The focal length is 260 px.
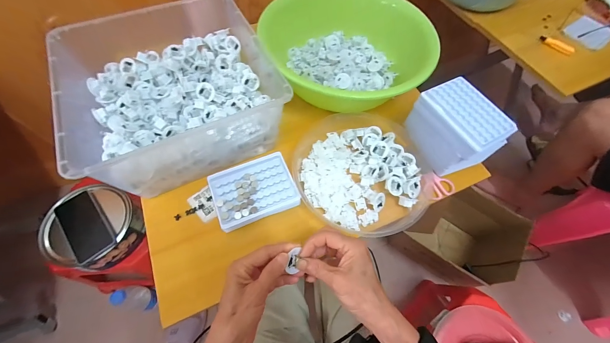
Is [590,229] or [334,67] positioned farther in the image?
[590,229]

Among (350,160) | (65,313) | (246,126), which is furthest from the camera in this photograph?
(65,313)

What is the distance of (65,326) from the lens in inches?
30.40

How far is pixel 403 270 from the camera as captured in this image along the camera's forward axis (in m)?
0.88

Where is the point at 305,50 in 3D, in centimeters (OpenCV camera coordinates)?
(0.2, -28.1, 59.2)

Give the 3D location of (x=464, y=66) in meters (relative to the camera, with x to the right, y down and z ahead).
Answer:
(0.713, -0.469, 1.147)

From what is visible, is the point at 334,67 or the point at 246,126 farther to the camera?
the point at 334,67

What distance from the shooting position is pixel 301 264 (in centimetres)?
31.2

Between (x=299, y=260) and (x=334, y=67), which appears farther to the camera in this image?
(x=334, y=67)

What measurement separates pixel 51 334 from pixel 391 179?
3.492 ft

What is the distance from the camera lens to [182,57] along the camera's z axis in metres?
0.49

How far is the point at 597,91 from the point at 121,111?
1.88 metres

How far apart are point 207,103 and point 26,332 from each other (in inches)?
36.18

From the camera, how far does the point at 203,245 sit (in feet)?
1.33

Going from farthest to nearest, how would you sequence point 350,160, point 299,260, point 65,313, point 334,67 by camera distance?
1. point 65,313
2. point 334,67
3. point 350,160
4. point 299,260

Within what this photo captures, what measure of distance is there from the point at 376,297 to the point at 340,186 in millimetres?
201

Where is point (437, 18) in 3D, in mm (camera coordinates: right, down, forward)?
(579, -666, 1116)

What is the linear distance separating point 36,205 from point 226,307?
3.378ft

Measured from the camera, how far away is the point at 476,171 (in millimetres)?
478

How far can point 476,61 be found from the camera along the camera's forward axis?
1.10 m

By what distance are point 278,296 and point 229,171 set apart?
220 millimetres

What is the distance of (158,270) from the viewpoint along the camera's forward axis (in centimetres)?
37.8

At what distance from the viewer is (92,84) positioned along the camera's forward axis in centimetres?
44.4
